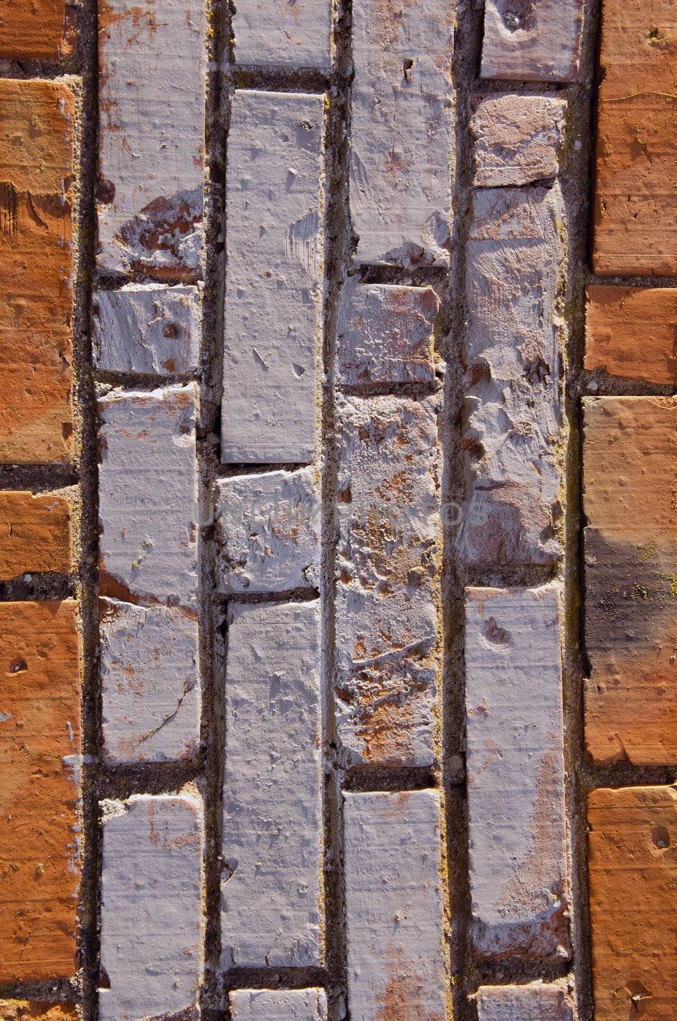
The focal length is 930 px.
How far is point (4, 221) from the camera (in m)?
0.546
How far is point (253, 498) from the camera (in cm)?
55.1
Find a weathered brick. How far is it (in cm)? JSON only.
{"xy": [513, 377], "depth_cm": 56.1}
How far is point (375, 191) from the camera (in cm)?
55.3
